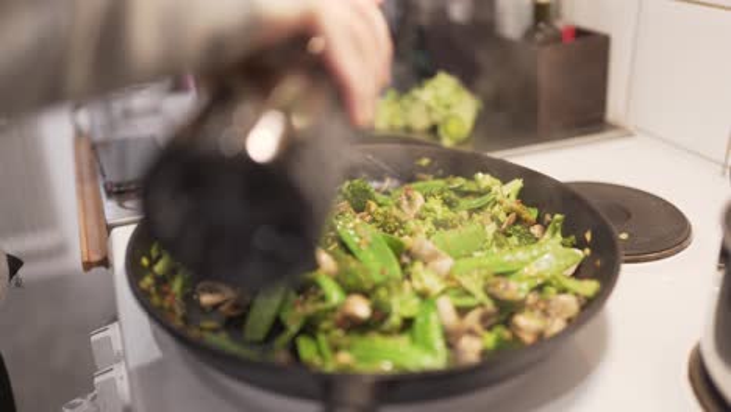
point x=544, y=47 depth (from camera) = 80cm
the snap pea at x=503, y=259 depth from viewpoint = 56cm
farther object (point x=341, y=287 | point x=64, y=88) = point x=341, y=287
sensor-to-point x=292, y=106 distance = 43cm
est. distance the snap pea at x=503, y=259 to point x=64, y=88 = 27cm
